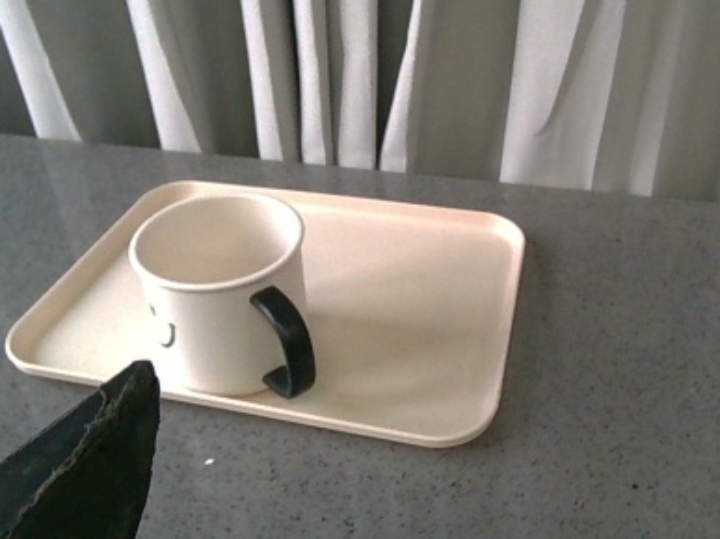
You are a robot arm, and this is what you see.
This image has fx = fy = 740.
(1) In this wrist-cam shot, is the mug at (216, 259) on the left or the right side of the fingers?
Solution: Left, that's it.
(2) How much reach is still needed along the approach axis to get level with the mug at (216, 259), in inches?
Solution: Approx. 12.4 inches.
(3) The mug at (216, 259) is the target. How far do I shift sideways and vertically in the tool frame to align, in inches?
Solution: The gripper should go 5.1 inches left and 7.3 inches down.
